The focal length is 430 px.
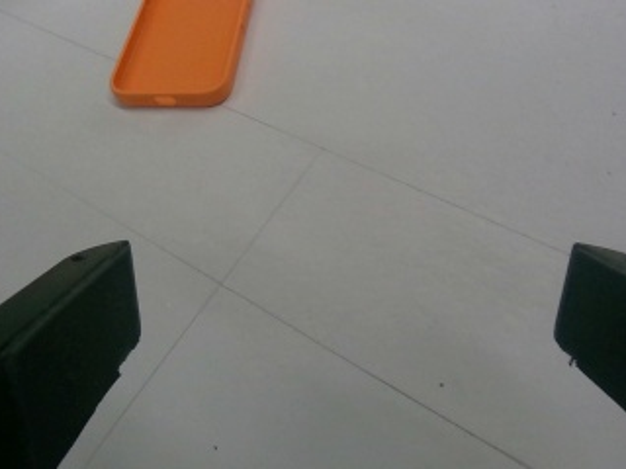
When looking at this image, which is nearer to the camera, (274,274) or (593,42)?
(274,274)

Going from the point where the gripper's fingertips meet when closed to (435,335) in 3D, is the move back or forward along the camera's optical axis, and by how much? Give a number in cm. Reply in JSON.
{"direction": "forward", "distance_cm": 7.0}

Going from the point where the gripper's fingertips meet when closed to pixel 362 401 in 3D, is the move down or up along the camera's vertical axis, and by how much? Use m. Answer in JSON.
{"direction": "down", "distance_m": 0.061}

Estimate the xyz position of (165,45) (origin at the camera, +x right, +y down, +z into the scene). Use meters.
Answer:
(-0.100, -0.127, 0.284)

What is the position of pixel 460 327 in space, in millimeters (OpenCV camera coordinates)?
(63, 40, 183)

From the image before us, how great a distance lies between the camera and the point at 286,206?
21.9 centimetres

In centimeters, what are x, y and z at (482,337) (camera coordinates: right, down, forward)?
(7.2, 4.4, 18.1)

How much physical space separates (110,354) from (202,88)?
0.217 metres

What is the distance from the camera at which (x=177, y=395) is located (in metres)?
0.178

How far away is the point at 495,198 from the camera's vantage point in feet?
0.697

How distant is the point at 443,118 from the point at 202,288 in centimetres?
16.0

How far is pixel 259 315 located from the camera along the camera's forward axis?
19.2 centimetres

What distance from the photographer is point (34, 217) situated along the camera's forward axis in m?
0.226

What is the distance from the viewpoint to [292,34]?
28.3 centimetres

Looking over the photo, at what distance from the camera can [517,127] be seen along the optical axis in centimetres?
23.2

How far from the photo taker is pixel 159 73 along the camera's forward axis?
27.1cm

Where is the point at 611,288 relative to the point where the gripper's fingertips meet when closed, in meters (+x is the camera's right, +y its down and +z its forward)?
(0.048, 0.004, -0.033)

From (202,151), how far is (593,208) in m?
0.204

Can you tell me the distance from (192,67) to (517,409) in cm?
25.9

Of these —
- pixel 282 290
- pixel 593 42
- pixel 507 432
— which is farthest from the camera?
pixel 593 42

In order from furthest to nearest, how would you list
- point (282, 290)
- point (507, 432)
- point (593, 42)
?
1. point (593, 42)
2. point (282, 290)
3. point (507, 432)

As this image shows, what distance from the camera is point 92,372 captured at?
0.073 meters

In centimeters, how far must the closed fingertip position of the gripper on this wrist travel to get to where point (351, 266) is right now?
8.9

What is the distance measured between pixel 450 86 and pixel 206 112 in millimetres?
146

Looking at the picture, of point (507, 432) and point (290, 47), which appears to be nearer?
point (507, 432)

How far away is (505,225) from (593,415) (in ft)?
0.281

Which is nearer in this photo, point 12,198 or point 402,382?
point 402,382
